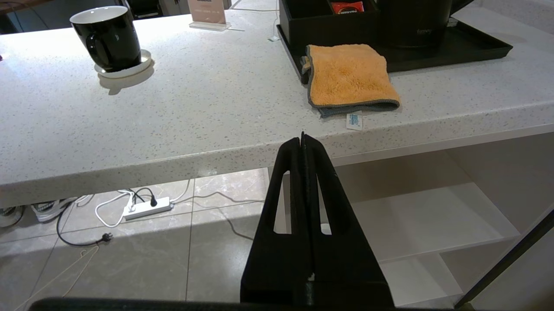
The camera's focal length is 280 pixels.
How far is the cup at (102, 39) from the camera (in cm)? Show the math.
True size ≈ 8.2 cm
Edge pixels: (84, 45), (135, 31)
Size in pixels = √((135 − 84)² + (45 − 31)²) = 53 px
Depth = focal length × true size / size in pixels = 280 × 8.2 / 53 = 43.3 cm
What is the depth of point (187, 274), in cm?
110.1
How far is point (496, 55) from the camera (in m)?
0.452
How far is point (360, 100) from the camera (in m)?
0.368
